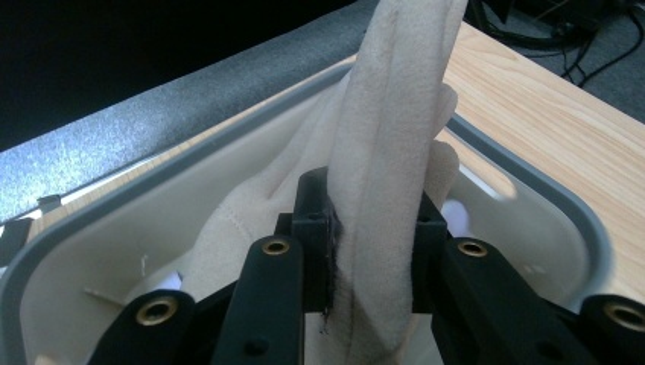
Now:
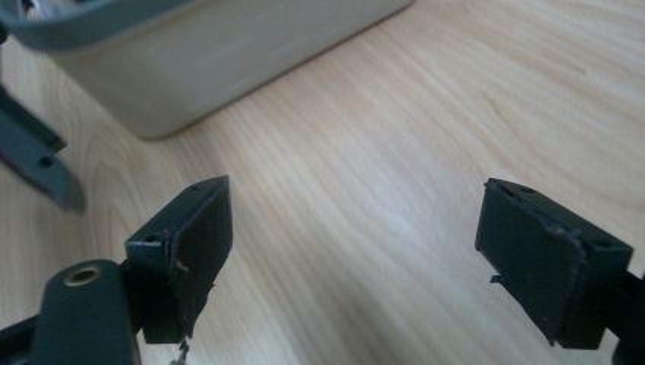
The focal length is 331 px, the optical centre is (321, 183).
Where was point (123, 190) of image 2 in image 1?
out of view
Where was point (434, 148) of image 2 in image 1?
out of view
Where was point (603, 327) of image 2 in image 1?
on the gripper
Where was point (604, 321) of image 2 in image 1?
on the gripper
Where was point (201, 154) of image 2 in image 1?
out of view
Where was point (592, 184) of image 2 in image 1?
out of view
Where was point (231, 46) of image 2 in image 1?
out of view
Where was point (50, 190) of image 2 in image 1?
moved
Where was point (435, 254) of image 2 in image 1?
out of view
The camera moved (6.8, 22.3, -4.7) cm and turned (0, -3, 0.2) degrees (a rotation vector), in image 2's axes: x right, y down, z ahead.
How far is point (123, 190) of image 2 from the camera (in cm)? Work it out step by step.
In image 1: out of view, so can't triangulate
Depth ≈ 19.8 cm
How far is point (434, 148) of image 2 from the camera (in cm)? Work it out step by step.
In image 1: out of view, so can't triangulate
Depth ≈ 18.6 cm
